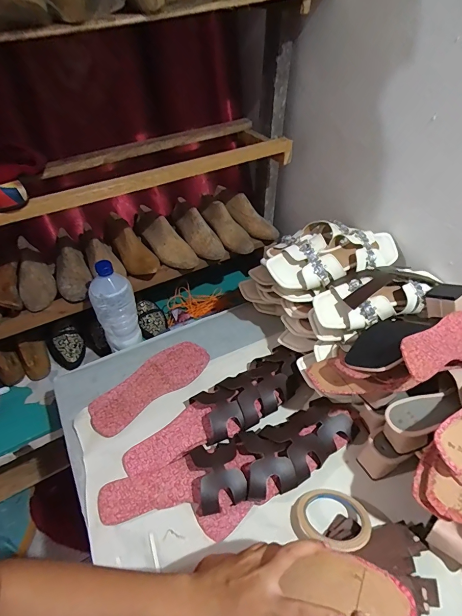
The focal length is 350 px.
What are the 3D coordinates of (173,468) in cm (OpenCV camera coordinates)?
(-9.1, 25.3, 55.3)

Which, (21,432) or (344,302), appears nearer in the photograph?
(344,302)

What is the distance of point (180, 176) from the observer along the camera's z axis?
70.0cm

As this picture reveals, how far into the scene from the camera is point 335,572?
36.7cm

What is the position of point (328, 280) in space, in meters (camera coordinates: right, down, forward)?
(0.175, -0.050, 0.629)

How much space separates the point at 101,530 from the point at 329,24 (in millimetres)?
981

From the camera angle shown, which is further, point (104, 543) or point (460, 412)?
point (104, 543)

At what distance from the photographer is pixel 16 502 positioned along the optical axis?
3.801 feet

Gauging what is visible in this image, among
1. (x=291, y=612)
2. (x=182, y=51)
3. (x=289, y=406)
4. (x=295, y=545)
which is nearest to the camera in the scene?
(x=291, y=612)

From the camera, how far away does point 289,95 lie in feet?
2.688

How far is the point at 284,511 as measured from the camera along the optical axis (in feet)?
1.733

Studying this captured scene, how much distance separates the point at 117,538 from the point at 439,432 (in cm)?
45.3

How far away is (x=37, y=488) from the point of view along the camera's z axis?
1174 millimetres

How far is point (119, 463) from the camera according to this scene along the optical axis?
1.861 ft

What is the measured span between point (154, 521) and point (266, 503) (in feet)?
0.553

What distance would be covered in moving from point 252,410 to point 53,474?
0.892 meters

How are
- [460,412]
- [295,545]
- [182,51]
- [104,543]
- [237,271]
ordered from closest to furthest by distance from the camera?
[295,545], [460,412], [104,543], [182,51], [237,271]

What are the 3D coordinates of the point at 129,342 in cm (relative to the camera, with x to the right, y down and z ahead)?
(-22.7, 7.8, 78.5)

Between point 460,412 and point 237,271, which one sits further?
point 237,271

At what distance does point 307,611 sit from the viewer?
0.313m

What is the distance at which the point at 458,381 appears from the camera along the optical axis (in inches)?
20.52

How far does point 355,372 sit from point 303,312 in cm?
19.9

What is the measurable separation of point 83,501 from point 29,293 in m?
0.487
